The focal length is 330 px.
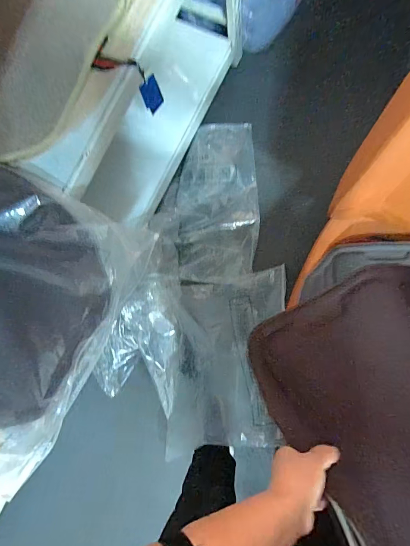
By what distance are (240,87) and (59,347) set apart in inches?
40.68

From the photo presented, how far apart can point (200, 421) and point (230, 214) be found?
0.67 metres

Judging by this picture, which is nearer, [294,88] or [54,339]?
[54,339]

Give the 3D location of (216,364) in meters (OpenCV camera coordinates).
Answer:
(0.036, 0.291, 1.053)

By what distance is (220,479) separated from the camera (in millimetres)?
868

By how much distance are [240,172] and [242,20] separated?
46.2 centimetres

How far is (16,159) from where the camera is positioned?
2.089 feet

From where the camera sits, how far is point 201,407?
1.05 meters

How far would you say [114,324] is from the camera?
1.09m

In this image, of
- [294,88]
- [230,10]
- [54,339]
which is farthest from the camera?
[294,88]

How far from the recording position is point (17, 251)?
612 millimetres

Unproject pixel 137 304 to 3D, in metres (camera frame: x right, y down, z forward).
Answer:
(-0.225, 0.105, 1.100)

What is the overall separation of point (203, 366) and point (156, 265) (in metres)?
0.36

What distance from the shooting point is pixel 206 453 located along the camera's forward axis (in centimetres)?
87.5

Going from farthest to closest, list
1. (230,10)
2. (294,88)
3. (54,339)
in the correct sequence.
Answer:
(294,88) > (230,10) > (54,339)

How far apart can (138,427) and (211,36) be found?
1273mm

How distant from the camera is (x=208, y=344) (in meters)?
1.07

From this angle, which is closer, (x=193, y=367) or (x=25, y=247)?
(x=25, y=247)

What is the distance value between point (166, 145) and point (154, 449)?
0.98 m

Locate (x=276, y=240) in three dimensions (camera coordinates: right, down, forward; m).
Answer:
(0.232, -0.106, 1.074)

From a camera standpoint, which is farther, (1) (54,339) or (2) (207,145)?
(2) (207,145)

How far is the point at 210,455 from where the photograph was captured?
2.892 feet

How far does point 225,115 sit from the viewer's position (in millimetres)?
1185
